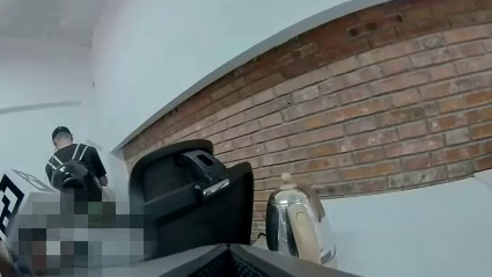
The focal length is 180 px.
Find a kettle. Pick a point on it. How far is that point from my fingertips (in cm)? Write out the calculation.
Where the fingertips would meet: pixel (221, 241), depth ≈ 10.7 cm
Kettle: pixel (298, 231), depth ≈ 26.7 cm
Ahead = object depth − fingertip depth = 26.7 − 10.7 = 16.0 cm
Right of the fingertips ≈ 11.5 cm
Down from the fingertips ≈ 6.7 cm
Distance = √(ahead² + right² + down²) = √(16.0² + 11.5² + 6.7²) = 20.8 cm
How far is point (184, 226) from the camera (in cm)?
41.5
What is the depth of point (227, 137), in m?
0.975
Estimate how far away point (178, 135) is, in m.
1.224
